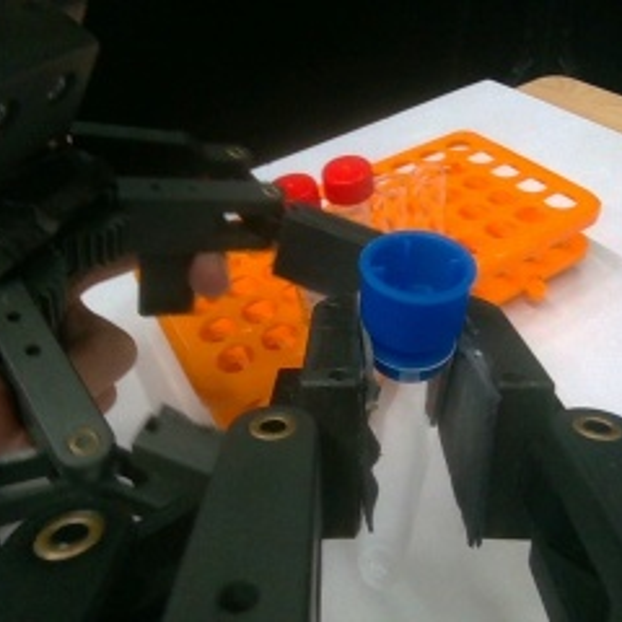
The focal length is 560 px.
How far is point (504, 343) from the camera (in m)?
0.084
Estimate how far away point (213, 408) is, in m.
0.242
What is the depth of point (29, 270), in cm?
12.7
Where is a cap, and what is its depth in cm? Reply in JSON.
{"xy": [418, 268], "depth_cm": 7.0}
